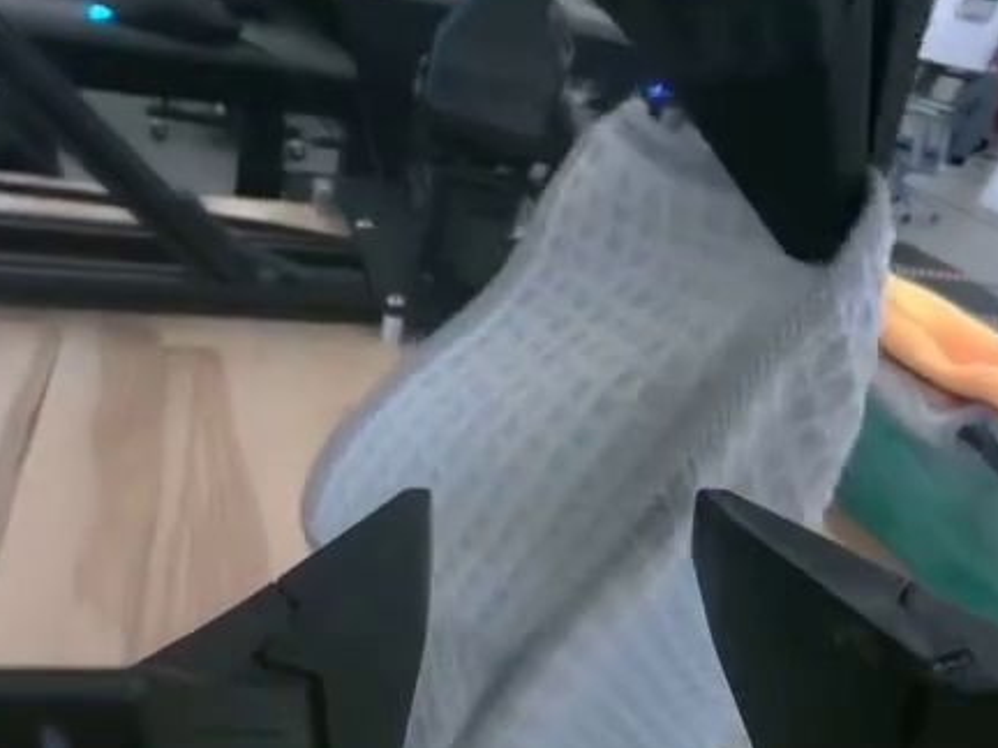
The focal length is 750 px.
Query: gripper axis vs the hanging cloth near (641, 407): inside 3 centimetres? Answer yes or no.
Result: Yes
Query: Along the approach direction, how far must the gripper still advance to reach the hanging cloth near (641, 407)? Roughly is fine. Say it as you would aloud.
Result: Three centimetres
